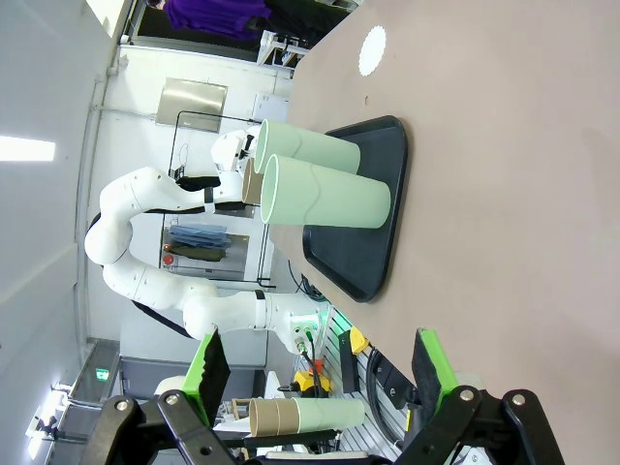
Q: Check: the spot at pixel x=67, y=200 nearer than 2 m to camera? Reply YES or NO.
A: NO
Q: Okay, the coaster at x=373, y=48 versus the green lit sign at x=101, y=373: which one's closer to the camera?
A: the coaster
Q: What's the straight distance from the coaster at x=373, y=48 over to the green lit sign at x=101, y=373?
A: about 4.70 m
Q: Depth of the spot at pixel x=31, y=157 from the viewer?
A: about 2.27 m
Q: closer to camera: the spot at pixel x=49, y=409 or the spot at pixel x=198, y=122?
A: the spot at pixel x=49, y=409
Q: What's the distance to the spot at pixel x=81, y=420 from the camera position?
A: about 2.78 m
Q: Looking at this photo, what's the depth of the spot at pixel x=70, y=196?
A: about 3.31 m
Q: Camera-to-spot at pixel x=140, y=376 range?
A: about 4.27 m
